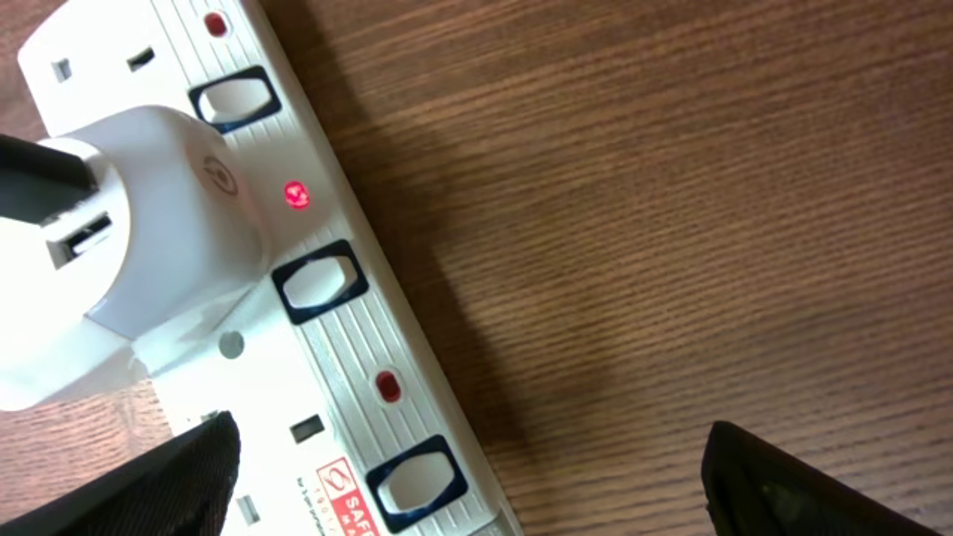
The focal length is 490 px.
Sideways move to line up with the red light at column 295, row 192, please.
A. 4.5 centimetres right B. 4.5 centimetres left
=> B.
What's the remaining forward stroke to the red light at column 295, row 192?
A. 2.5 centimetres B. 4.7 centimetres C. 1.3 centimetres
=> B.
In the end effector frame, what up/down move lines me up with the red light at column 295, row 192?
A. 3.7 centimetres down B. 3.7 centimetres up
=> B.
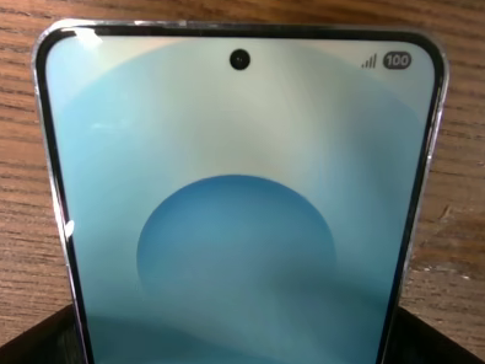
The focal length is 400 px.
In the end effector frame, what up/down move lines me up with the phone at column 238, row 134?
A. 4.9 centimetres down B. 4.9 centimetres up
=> B.
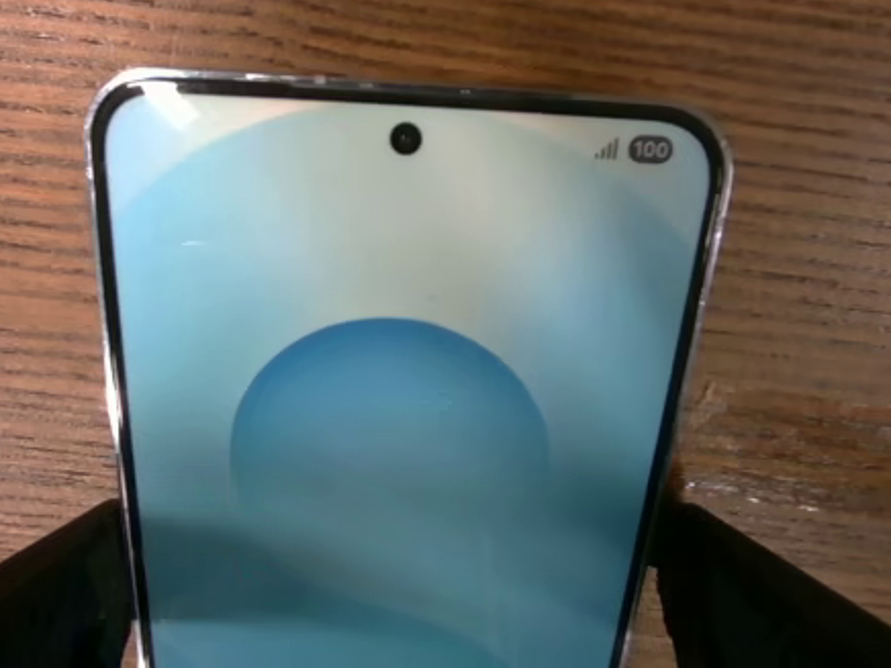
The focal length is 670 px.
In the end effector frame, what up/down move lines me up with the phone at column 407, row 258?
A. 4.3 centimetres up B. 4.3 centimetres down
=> A.
